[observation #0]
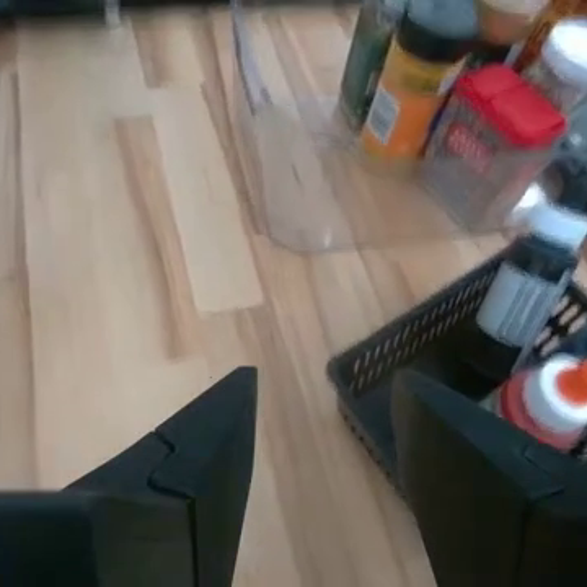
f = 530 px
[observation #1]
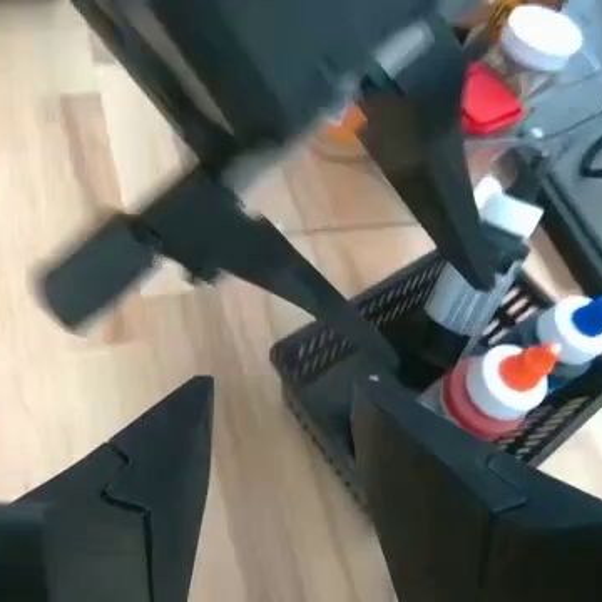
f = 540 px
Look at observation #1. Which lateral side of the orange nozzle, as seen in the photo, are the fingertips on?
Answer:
Left
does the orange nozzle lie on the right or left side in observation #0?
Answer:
Right
